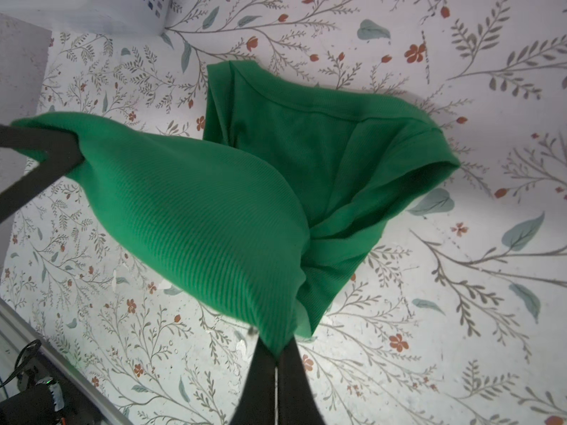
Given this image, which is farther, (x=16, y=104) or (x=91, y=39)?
(x=16, y=104)

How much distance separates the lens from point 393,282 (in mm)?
210

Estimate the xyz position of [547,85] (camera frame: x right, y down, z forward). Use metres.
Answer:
(0.196, -0.088, 0.178)

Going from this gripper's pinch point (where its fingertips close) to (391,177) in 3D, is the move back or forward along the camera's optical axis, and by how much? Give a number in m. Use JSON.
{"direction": "forward", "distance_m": 0.089}

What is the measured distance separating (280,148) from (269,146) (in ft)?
0.04

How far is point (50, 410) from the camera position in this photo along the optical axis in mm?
340

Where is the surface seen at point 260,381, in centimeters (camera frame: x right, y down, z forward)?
(-0.6, 4.4, 6.7)

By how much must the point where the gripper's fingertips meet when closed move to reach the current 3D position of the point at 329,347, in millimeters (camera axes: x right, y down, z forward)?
(46, 71, 133)

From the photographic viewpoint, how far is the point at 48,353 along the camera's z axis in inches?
15.19

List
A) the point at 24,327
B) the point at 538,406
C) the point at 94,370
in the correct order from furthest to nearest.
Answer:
1. the point at 24,327
2. the point at 94,370
3. the point at 538,406

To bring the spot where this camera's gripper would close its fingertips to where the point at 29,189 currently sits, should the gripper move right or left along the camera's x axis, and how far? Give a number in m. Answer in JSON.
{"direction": "left", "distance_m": 0.124}

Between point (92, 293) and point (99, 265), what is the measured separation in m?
0.04

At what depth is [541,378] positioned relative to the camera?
0.18 metres

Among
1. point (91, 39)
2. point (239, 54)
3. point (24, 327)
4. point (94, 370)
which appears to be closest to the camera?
point (239, 54)

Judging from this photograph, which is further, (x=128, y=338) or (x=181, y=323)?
(x=128, y=338)

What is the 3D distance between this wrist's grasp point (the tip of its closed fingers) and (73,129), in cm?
14.3

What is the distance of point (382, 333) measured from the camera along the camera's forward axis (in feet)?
0.70

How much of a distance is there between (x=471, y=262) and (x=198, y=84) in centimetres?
33.4

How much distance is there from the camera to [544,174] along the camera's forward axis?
178mm

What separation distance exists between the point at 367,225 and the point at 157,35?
1.185 ft

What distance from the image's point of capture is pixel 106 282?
0.34 metres

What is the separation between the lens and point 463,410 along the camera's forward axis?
191 mm

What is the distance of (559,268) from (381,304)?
123 mm

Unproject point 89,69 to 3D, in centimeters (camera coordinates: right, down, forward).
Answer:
(-31.7, -22.0, 37.6)

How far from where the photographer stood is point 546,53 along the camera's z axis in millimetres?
179

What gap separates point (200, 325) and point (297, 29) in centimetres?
33.0

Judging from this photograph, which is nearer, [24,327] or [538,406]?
[538,406]
